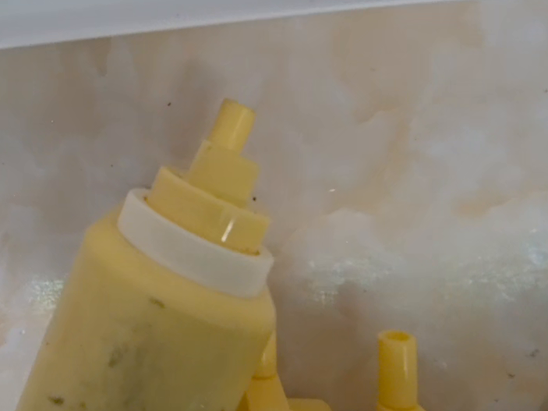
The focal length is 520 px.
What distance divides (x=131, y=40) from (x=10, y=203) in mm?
68

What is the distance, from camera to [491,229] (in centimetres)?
19.0

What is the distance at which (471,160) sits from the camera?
0.186m

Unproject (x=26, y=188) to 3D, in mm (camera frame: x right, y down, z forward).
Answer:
(-87, -6, 170)

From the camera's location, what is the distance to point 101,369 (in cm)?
9.6

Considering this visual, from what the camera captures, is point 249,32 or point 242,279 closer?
point 242,279

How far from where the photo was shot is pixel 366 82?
17.9 cm

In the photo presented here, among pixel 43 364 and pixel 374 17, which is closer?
pixel 43 364

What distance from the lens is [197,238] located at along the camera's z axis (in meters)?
0.102

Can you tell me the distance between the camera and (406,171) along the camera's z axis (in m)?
0.184

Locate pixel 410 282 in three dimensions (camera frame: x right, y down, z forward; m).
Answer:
(0.041, 0.024, 0.190)

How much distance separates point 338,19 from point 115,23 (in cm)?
7.0

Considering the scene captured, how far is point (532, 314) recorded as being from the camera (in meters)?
0.196

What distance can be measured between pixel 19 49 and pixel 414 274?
5.86 inches

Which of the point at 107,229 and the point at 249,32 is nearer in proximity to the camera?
the point at 107,229

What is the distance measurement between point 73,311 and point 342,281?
106mm

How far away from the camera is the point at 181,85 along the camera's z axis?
0.563 ft
